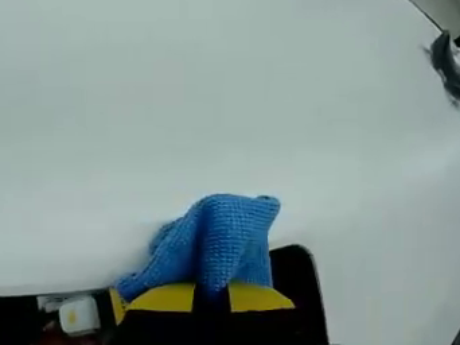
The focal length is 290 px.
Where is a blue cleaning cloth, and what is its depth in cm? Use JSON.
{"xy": [215, 244], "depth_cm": 10.5}
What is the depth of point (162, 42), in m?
0.181
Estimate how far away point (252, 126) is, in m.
0.185
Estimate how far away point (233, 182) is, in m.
0.165
